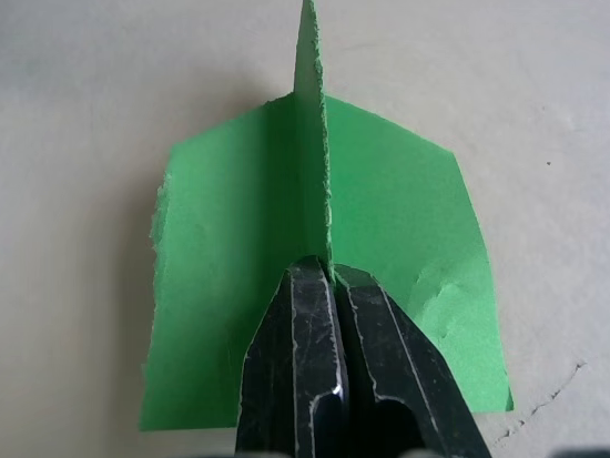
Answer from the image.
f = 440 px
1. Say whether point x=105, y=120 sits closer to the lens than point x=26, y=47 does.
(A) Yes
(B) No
A
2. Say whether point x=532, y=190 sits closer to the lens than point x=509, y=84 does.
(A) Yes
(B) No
A
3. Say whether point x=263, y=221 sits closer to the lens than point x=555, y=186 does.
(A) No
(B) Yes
B
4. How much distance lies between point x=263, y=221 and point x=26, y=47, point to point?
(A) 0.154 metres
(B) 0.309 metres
A
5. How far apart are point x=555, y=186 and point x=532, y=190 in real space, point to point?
0.008 metres
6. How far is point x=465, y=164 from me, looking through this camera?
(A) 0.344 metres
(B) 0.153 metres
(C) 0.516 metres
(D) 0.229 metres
B
